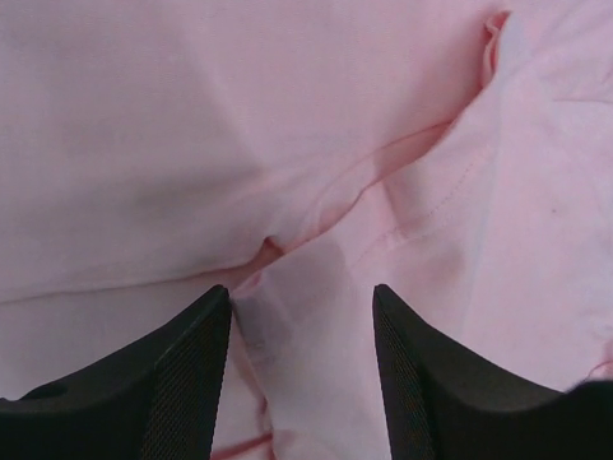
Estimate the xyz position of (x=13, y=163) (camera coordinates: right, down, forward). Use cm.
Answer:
(-7.9, -1.8, 13.6)

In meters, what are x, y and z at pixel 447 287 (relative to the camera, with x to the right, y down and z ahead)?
(0.053, 0.022, 0.189)

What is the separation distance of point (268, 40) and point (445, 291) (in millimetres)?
109

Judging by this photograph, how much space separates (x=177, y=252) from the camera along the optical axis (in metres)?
0.16

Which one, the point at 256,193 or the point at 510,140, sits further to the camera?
the point at 510,140

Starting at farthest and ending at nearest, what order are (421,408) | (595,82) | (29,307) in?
(595,82), (29,307), (421,408)

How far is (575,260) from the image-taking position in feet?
0.74

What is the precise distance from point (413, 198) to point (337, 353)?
2.44 inches

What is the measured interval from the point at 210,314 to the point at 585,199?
0.587 feet

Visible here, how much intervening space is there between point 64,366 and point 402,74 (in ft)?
0.47

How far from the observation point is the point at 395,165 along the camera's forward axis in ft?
0.58

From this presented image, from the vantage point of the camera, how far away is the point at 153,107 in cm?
14.7

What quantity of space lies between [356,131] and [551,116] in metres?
0.09

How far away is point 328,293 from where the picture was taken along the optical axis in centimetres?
17.7

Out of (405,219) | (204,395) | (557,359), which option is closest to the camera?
(204,395)

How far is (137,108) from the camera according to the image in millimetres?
145

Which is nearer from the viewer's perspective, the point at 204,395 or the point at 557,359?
the point at 204,395

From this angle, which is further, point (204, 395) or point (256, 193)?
point (256, 193)

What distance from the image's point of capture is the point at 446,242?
0.18 meters

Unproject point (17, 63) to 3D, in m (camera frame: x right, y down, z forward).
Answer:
(-0.075, -0.044, 0.132)

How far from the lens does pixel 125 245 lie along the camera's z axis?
6.00 inches

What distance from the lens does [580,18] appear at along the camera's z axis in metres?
0.20
